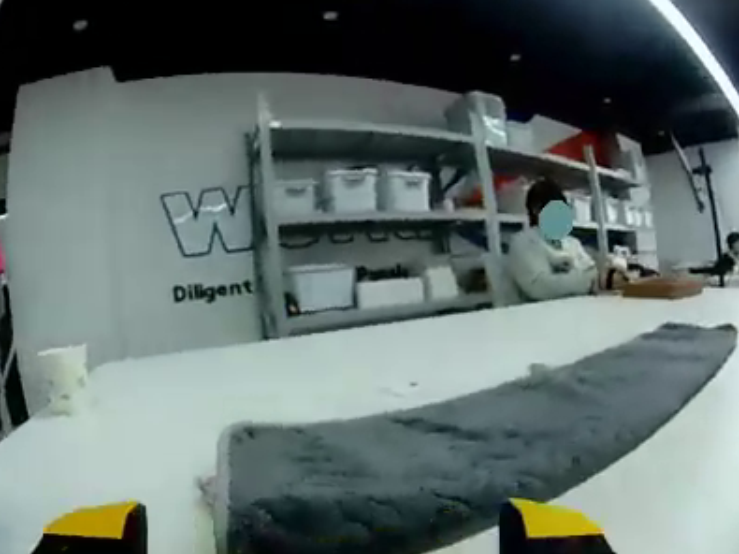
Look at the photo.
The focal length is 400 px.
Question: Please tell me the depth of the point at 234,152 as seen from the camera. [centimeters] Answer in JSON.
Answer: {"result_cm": 259}

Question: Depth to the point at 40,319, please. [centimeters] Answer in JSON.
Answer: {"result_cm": 181}

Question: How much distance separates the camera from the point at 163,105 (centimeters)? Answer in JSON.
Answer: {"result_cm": 237}

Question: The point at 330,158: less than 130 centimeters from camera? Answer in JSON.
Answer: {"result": false}

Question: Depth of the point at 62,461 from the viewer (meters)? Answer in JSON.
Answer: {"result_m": 0.24}

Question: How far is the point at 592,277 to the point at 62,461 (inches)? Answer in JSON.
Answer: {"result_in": 76}

